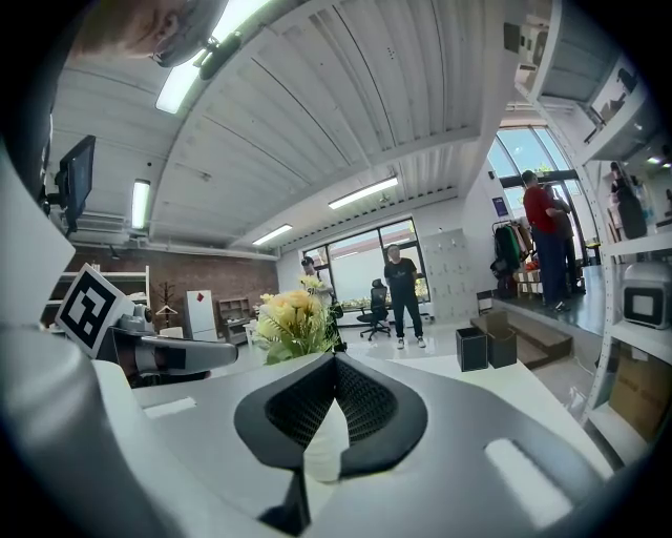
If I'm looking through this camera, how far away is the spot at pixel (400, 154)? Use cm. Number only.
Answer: 179.9
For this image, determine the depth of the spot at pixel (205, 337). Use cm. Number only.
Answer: 262.1
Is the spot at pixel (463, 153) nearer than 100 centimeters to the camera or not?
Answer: No.
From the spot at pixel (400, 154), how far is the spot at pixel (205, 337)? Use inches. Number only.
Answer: 186.7
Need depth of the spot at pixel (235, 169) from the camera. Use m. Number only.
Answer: 1.743
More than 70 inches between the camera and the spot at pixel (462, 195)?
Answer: Yes.
